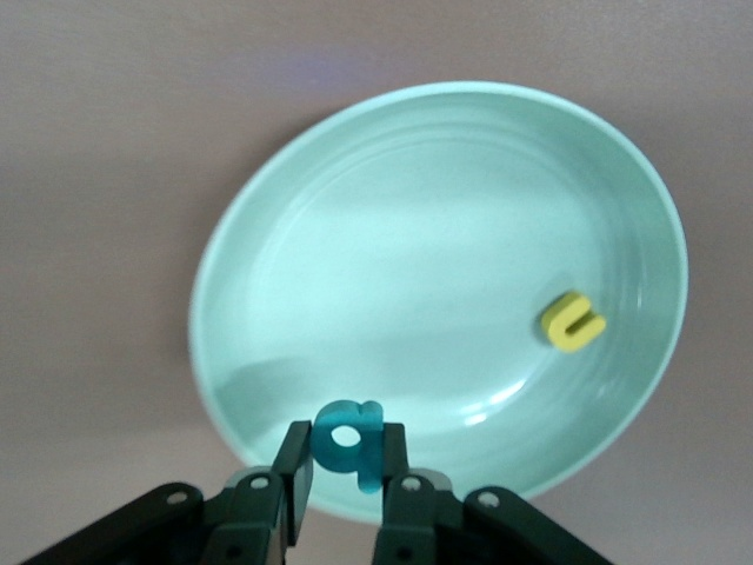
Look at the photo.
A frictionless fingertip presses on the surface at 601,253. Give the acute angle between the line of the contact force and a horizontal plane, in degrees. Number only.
66
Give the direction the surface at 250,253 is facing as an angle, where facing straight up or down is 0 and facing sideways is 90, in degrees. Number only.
47
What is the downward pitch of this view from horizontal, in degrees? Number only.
66
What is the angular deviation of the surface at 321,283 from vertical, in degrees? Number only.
88
